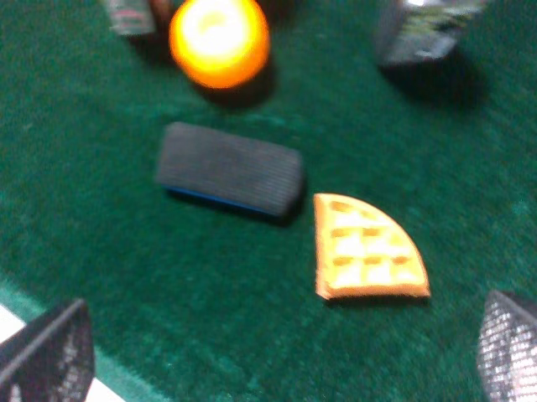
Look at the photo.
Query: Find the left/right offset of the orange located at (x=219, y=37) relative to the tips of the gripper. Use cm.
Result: Left 4.1 cm.
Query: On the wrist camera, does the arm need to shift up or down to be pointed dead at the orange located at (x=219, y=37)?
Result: Up.
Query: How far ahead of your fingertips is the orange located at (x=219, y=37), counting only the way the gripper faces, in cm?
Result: 32.2 cm.
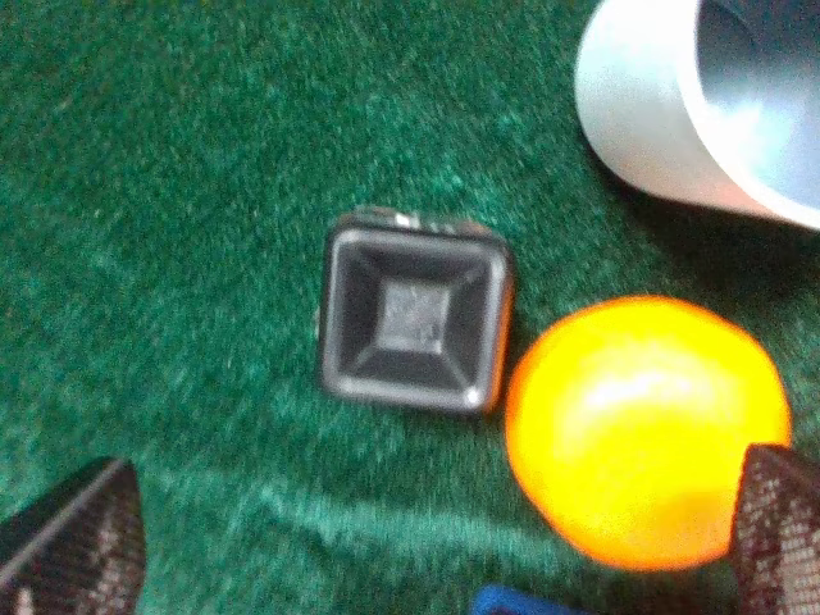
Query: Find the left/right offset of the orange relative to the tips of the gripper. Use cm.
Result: Right 5.2 cm.
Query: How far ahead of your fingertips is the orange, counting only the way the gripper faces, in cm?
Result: 6.7 cm.
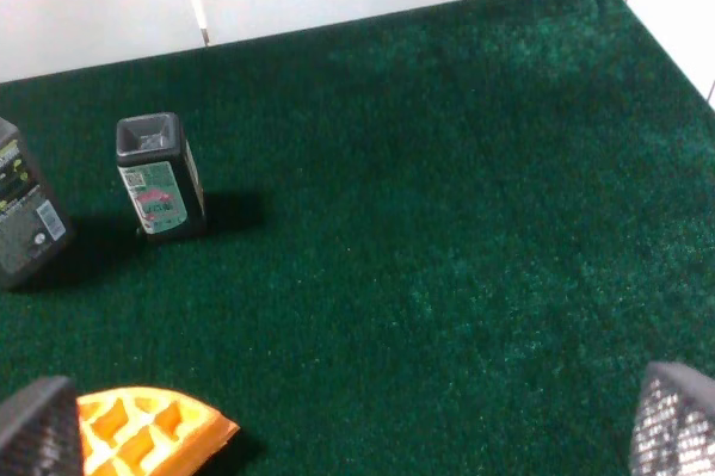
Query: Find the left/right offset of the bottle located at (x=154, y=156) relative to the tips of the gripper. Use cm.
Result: Left 11.5 cm.
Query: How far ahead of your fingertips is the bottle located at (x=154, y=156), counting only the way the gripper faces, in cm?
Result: 34.6 cm.
